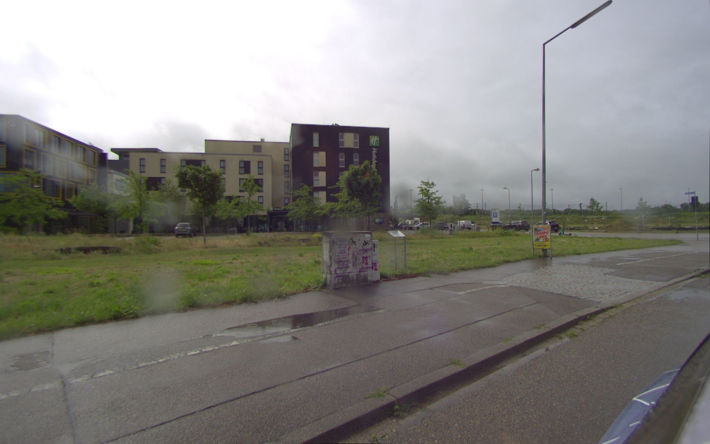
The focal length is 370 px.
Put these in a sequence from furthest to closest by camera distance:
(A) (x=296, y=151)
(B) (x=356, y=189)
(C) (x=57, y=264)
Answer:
(A) (x=296, y=151) → (B) (x=356, y=189) → (C) (x=57, y=264)

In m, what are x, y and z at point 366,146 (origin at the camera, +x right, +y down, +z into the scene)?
(2.58, -10.88, 58.43)

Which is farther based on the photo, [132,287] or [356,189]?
[356,189]

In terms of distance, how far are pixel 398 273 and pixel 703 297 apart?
6063 mm

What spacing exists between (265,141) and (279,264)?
59297 mm

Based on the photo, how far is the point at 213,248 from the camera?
19.3 m

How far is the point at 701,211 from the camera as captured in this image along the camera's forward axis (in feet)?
96.8

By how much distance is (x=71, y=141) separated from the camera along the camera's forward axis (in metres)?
61.8

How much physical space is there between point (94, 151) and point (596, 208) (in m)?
97.9

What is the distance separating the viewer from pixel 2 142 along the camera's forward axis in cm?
4889

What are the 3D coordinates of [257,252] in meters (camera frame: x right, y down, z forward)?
(-4.31, 1.58, 17.12)

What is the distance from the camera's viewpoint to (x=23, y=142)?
50265mm

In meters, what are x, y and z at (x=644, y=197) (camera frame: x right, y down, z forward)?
(55.66, -3.61, 69.45)

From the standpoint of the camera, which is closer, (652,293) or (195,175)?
(652,293)

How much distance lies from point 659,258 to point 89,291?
705 inches

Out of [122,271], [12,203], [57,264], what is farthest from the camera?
[12,203]

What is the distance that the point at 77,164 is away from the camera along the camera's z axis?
63.9 metres

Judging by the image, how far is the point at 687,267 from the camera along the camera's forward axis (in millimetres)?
10933

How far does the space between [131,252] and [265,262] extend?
29.3 ft

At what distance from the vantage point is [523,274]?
9.99 meters

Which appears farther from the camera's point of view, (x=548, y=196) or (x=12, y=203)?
(x=12, y=203)

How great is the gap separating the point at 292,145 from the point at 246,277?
4932 cm

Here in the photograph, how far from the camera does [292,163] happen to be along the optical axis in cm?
5613
